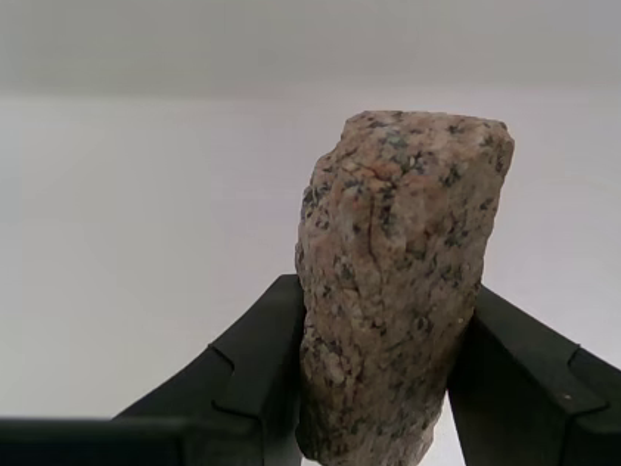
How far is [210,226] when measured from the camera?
181mm

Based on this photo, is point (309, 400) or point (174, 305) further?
point (174, 305)

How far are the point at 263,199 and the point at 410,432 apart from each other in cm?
10.5

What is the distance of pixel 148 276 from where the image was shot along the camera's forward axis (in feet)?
0.602

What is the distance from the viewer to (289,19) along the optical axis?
0.558 feet

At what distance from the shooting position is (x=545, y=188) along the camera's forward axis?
179 mm

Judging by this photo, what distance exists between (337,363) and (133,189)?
0.121 metres

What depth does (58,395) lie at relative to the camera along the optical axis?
0.189 m

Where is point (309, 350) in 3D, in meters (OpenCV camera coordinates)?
(0.000, 0.016, 0.080)

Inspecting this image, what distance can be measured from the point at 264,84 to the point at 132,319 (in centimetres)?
8.5

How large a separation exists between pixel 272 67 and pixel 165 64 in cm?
3.2

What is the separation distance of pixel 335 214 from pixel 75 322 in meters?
0.139

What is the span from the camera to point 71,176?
0.583 feet

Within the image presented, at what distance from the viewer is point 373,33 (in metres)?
0.171

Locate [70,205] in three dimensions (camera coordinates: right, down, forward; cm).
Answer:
(-7.5, -0.8, 17.9)

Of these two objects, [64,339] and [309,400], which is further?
[64,339]

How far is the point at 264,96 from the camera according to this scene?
0.571ft

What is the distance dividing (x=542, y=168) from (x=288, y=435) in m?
0.136

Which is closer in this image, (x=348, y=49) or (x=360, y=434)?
(x=360, y=434)

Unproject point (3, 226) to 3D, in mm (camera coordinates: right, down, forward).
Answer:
(-96, -2, 180)

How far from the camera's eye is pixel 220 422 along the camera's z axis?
0.057 metres
